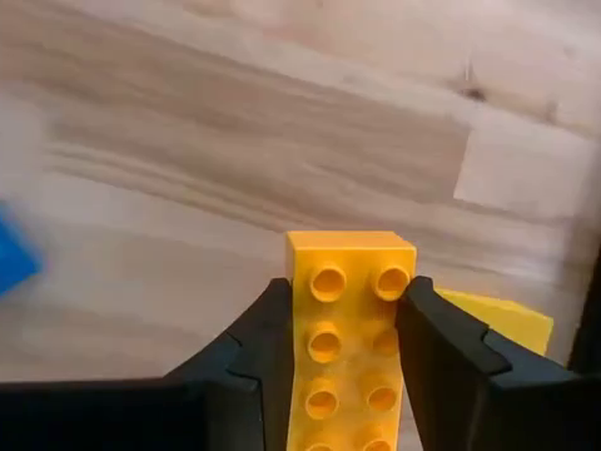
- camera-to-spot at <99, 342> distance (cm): 17.1
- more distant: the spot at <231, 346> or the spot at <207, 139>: spot at <207, 139>
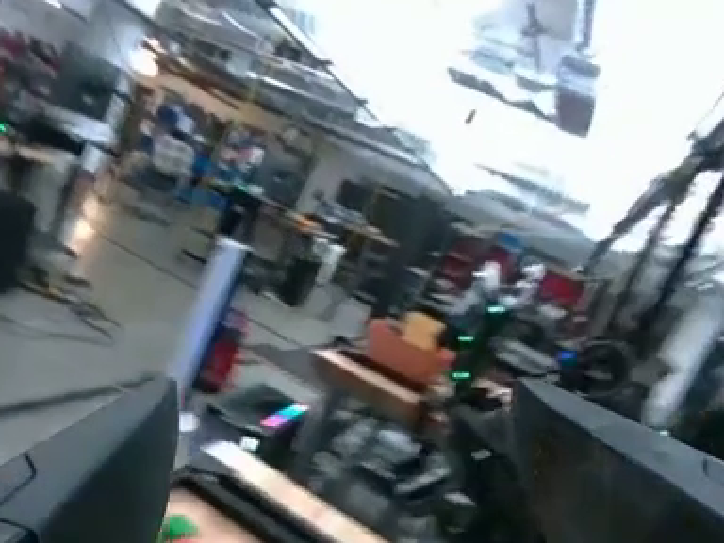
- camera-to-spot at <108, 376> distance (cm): 309.3
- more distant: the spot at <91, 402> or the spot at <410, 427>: spot at <91, 402>
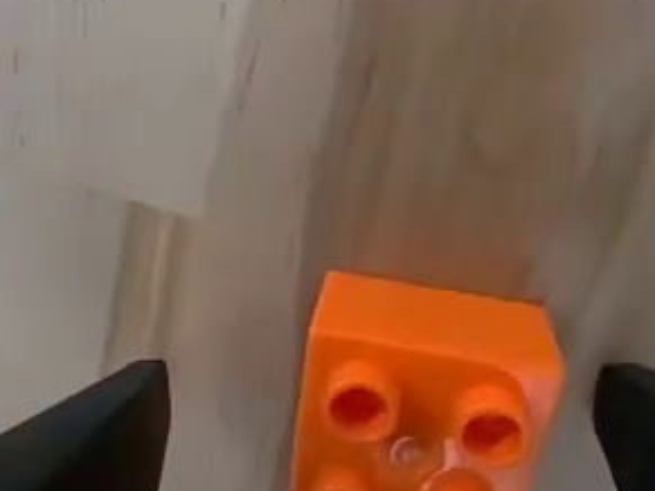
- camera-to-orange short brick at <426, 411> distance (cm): 8.9
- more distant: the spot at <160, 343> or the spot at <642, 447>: spot at <160, 343>
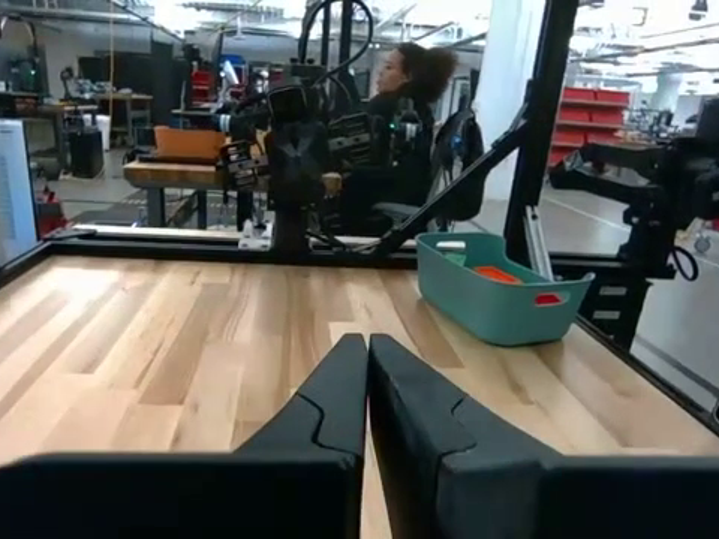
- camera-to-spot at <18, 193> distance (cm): 232.1
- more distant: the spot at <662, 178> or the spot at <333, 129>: spot at <662, 178>
